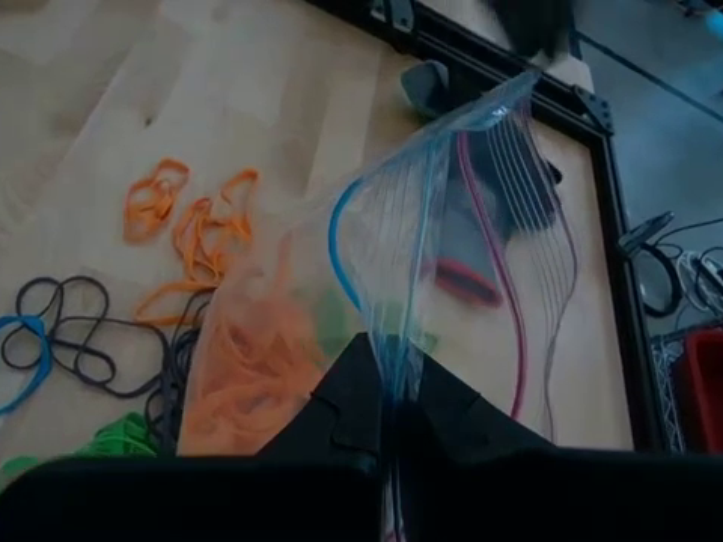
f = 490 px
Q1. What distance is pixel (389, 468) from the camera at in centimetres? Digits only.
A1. 8.8

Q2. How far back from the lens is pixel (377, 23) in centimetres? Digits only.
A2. 54.3

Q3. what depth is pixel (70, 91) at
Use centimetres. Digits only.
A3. 35.3

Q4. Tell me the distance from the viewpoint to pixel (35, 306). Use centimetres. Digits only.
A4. 27.8

